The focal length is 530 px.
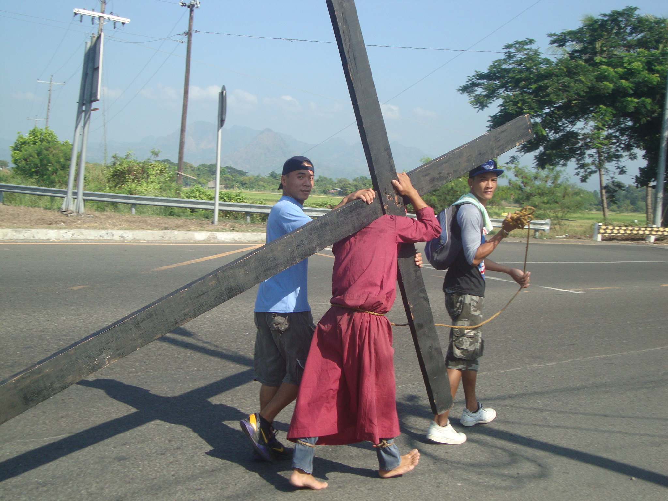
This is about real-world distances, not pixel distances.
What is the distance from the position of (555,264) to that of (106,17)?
655 inches

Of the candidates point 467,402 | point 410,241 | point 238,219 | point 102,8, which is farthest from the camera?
point 102,8

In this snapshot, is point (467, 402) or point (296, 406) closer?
point (296, 406)

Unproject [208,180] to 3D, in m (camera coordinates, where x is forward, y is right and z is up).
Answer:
(37.31, -8.87, 4.91)

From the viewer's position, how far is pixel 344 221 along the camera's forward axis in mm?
2547

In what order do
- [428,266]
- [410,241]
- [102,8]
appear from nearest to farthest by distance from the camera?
[410,241], [428,266], [102,8]

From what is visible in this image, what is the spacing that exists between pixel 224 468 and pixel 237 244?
381 inches

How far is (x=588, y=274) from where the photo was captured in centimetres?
1155

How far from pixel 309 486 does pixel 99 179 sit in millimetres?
20593

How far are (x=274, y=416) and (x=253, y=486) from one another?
40 centimetres

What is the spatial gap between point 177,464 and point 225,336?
2618 mm

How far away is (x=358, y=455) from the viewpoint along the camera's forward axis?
3.31 m

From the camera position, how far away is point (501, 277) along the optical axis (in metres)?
10.5

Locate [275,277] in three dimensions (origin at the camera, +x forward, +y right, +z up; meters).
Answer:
(3.05, -0.34, -0.16)

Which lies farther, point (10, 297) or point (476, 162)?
point (10, 297)

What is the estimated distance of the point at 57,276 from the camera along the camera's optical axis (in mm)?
7582

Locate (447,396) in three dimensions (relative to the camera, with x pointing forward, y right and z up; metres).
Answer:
(3.18, 0.68, -0.88)

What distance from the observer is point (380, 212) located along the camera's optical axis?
2.69 meters

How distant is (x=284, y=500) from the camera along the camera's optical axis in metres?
2.73

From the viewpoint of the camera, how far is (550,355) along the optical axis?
18.5 ft

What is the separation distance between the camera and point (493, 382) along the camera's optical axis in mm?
4727

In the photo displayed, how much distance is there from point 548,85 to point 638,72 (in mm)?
4038
